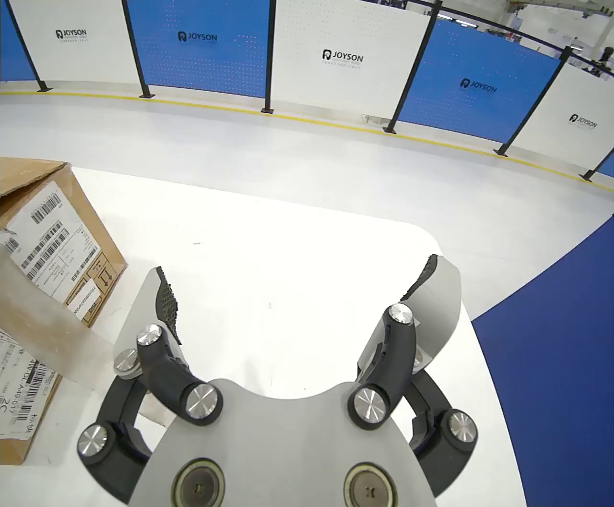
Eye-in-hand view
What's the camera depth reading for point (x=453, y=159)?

Looks like 2.46 metres.

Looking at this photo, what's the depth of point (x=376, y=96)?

About 2.51 metres from the camera.

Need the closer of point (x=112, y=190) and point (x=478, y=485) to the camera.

Point (x=478, y=485) is closer to the camera.

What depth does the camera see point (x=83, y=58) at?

The camera is 2.33 metres from point (x=83, y=58).

